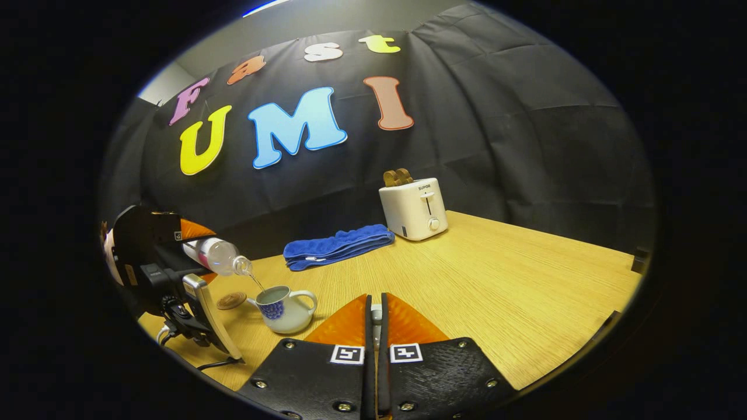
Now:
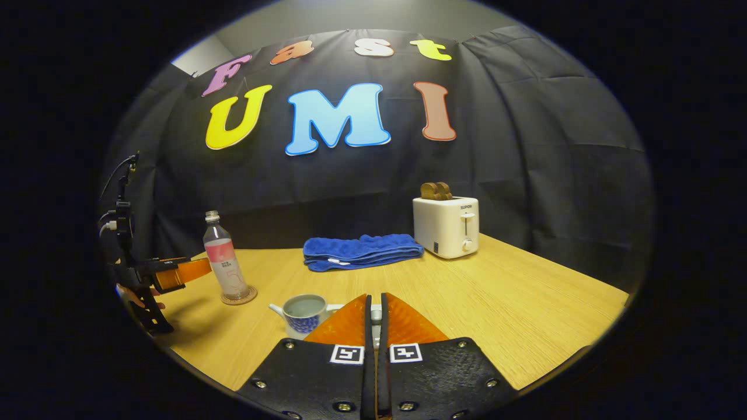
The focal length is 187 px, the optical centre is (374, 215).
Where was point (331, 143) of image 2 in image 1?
[293, 151]
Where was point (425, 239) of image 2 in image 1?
[394, 225]
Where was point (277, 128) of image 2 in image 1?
[242, 145]
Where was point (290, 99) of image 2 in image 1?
[250, 116]
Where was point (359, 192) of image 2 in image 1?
[326, 191]
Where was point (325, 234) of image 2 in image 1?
[303, 237]
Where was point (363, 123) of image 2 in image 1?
[320, 127]
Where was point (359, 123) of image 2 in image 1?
[315, 128]
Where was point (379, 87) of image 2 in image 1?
[330, 90]
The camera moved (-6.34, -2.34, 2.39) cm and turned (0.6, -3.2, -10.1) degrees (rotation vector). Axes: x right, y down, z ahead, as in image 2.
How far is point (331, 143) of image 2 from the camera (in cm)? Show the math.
Same point in image 1: (293, 151)
Lens distortion: too large to triangulate
Depth ≈ 60.0 cm
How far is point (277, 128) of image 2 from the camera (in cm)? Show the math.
Same point in image 1: (242, 145)
Lens distortion: too large to triangulate
Depth ≈ 56.7 cm
